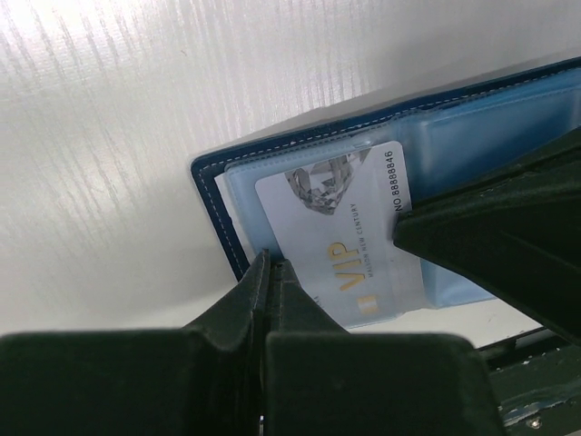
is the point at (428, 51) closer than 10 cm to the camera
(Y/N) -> N.
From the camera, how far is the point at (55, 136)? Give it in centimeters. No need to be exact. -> 12 cm.
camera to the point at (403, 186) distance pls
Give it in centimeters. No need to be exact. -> 14 cm.
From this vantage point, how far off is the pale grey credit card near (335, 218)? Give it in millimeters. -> 142 mm.
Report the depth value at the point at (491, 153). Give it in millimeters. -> 136 mm.
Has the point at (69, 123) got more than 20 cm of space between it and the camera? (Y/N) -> N.
